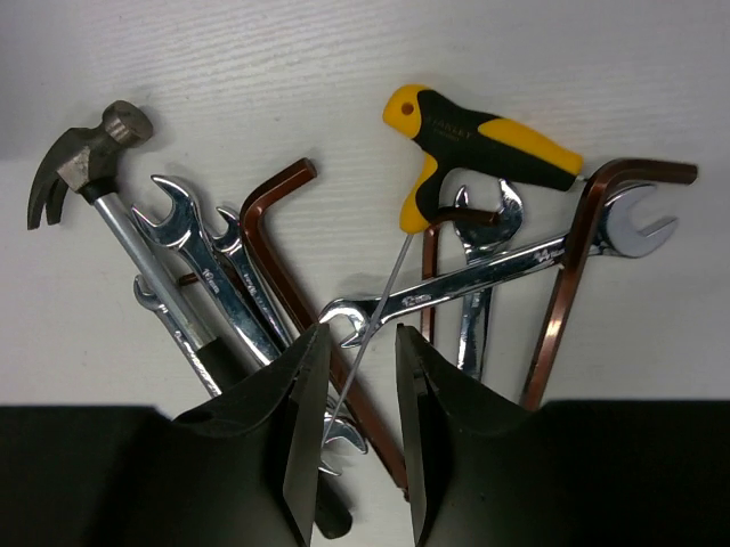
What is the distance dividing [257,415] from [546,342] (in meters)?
0.153

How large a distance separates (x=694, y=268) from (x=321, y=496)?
20.6cm

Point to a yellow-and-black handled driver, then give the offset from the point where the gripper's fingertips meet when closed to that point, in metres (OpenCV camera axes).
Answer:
[491, 137], offset (0.049, -0.071, 0.019)

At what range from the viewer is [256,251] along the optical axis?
0.678ft

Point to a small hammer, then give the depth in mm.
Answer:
(86, 160), 200 mm

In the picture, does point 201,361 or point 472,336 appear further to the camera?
point 201,361

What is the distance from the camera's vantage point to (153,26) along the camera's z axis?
0.634ft

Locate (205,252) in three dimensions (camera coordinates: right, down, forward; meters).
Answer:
(-0.074, -0.009, 0.214)

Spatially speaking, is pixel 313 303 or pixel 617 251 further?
pixel 313 303

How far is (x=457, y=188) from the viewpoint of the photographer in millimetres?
187

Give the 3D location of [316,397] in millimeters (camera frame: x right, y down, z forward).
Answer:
(-11, 30, 109)

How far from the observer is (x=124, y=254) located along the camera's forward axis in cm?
23.0

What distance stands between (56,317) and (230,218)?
130 mm

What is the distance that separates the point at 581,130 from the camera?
17.2 cm

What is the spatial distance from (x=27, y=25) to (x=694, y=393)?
1.120 ft

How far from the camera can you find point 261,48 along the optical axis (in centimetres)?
18.7

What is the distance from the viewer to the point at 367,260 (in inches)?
8.06

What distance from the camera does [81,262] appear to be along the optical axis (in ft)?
0.779

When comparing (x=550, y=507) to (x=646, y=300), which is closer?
(x=550, y=507)
